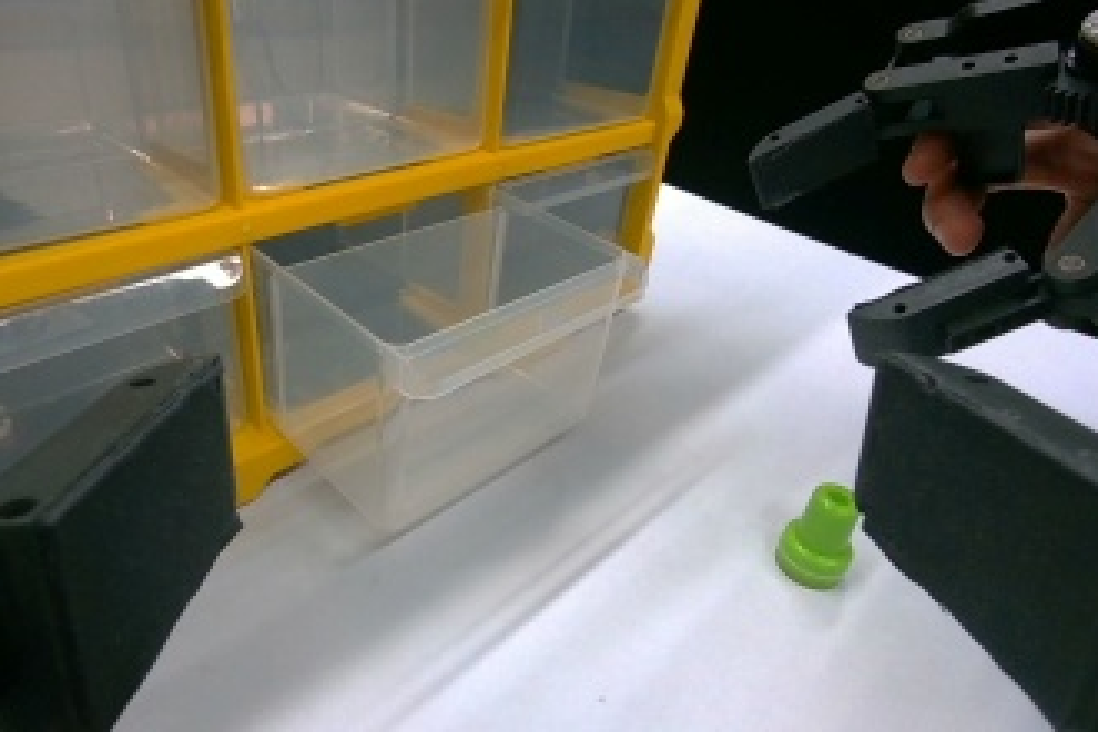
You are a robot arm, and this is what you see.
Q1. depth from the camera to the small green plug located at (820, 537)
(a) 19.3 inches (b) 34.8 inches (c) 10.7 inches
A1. c

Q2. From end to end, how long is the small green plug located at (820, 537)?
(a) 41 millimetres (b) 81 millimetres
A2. a

